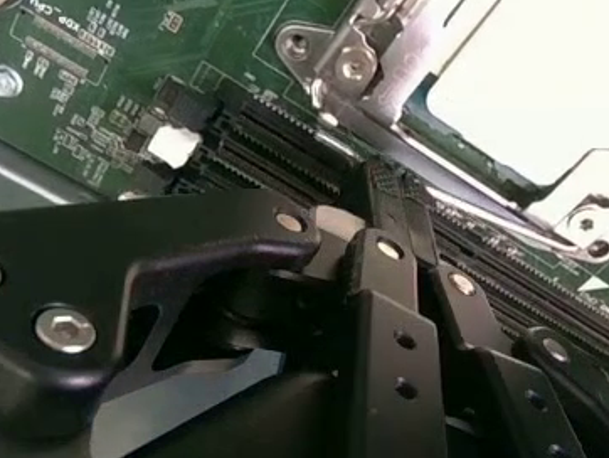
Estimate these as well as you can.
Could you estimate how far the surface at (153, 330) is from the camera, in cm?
About 9.4 cm

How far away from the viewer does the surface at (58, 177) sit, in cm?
About 17.3 cm

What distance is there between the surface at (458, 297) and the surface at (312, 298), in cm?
About 2.8 cm

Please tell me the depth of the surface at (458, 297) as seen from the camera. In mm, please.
About 120 mm

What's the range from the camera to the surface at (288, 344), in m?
About 0.113 m

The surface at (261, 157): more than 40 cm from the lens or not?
No

